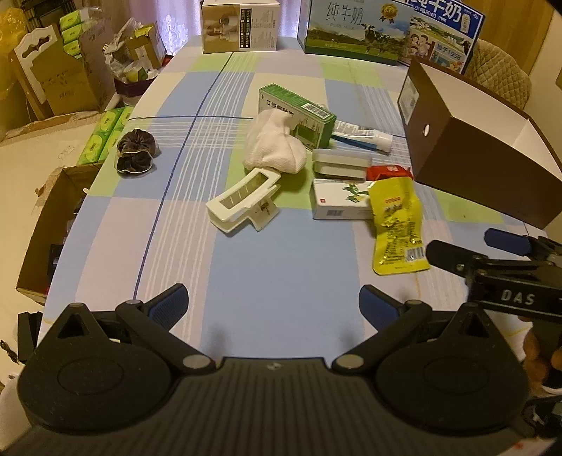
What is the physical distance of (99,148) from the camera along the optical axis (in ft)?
1.94

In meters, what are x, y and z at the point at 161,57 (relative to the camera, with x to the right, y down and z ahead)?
(-0.505, -0.747, 0.922)

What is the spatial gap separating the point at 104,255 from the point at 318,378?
275 mm

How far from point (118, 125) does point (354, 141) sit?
2.202 ft

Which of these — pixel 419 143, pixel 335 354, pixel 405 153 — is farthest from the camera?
pixel 405 153

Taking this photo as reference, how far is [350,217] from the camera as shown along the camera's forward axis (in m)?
0.29

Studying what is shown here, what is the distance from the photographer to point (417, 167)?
1.103ft

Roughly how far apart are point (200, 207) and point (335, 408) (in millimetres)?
271

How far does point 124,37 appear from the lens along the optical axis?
0.78m

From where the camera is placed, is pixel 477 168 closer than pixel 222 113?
Yes

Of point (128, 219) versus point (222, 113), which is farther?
point (222, 113)

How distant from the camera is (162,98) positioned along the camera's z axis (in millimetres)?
416

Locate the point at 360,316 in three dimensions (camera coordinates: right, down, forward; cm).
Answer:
(8.4, 8.9, 23.3)

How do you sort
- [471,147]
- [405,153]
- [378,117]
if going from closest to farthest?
[471,147] < [405,153] < [378,117]

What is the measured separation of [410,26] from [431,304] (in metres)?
0.73

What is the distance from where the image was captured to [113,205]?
28.2 cm

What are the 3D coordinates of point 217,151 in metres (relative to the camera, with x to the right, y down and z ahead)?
(-0.077, -0.099, 0.344)

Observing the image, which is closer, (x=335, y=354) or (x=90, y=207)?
(x=335, y=354)

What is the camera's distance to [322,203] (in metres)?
0.27

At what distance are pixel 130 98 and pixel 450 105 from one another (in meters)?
1.18

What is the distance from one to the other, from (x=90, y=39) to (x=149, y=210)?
3.477 feet

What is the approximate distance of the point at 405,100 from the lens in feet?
1.35

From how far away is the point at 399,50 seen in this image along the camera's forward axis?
549 millimetres
